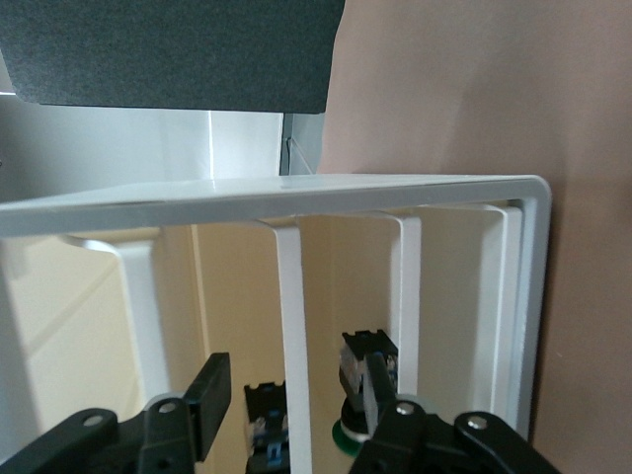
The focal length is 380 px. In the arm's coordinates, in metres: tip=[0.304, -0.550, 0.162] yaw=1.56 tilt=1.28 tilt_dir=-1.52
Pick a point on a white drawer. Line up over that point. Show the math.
White drawer: pixel (294, 326)
Where the gripper would land: (587, 334)
Error right in the picture ≈ -0.033 m
Error up in the picture ≈ 0.014 m
Picture right, in the arm's axes = (cos(yaw), sin(yaw)) = (cos(1.56), sin(1.56)) = (0.011, 1.000)
Picture up, in the arm's axes = (-sin(yaw), cos(yaw)) = (-1.000, 0.011)
Move = error right × picture right + error up × picture up = -0.033 × (0.011, 1.000) + 0.014 × (-1.000, 0.011) = (-0.014, -0.033) m
Target = tip + move = (0.304, -0.550) + (-0.014, -0.033) = (0.290, -0.583) m
Distance to move = √((-0.014)² + (-0.033)²) = 0.036 m
Lined up before the move (within 0.02 m)? 0.036 ≥ 0.02, so no
